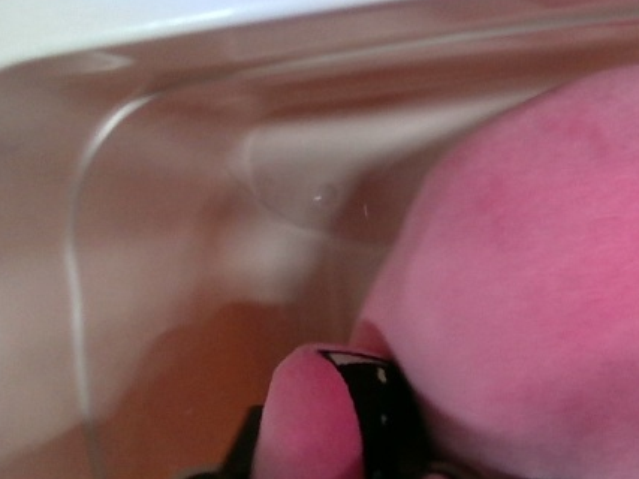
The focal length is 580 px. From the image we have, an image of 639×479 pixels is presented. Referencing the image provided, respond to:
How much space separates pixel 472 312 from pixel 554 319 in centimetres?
1.9

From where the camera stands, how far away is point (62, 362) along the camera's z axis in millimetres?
162

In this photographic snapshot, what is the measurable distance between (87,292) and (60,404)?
0.100 feet

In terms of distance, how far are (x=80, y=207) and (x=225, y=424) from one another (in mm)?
113

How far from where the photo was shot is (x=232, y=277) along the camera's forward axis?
0.241 meters

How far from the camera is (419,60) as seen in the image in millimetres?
167

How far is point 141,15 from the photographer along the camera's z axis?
0.301ft

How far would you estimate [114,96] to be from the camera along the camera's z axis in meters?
0.139

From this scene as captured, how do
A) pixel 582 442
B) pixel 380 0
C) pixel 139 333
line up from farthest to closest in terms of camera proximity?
pixel 139 333 → pixel 582 442 → pixel 380 0

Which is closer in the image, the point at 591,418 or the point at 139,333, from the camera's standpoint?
the point at 591,418

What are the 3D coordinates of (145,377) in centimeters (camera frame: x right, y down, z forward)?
(-5.6, 4.5, 19.4)

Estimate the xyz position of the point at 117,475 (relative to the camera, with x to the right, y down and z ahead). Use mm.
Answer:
(-60, 70, 180)

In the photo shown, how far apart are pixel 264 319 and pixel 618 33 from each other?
16.9 cm

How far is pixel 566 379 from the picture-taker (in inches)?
4.86

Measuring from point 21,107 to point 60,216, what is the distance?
43 mm

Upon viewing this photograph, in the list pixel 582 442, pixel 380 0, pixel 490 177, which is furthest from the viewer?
pixel 490 177

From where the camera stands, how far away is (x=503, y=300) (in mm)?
132

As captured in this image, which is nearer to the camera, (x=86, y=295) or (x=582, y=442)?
(x=582, y=442)

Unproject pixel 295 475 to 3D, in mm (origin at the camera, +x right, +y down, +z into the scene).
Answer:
(-4, 46, 115)

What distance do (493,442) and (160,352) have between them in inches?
4.71

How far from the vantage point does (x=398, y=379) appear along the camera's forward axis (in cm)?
14.2

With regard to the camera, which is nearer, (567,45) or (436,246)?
(436,246)

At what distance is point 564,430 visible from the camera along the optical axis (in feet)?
0.398
